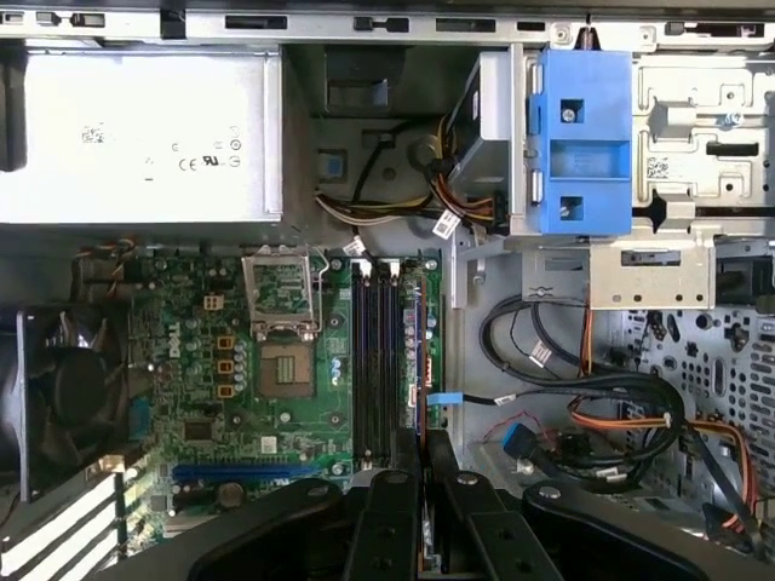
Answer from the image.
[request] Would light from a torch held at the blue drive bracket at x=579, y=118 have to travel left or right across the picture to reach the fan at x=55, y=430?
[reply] left
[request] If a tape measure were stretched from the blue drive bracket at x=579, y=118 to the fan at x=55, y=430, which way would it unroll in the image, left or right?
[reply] left
